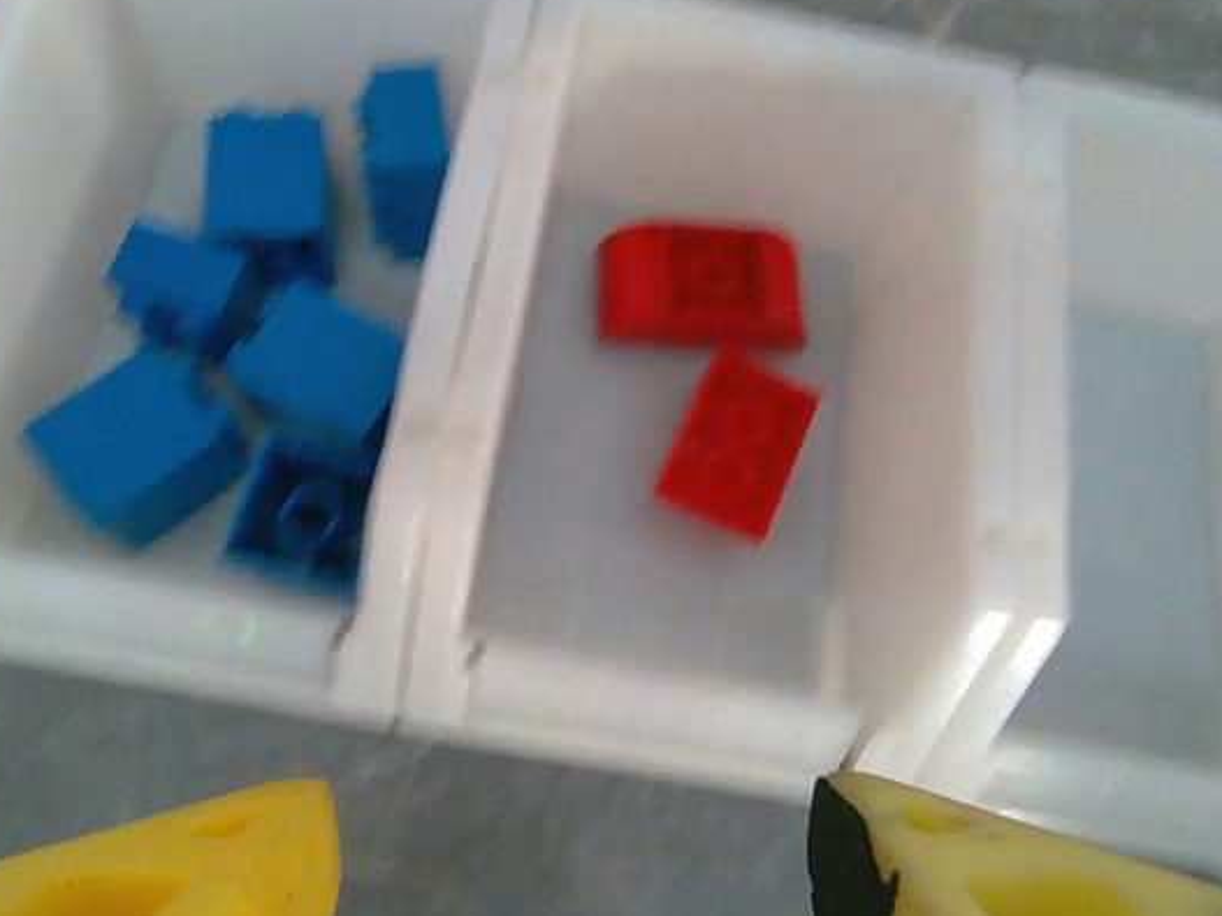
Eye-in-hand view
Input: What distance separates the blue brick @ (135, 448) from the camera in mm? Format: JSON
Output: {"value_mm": 220}
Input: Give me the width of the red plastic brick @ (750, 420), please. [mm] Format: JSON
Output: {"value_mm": 32}
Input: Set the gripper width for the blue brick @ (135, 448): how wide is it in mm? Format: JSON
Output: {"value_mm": 41}
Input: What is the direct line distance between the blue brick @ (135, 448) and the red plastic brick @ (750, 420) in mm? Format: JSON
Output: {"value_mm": 158}
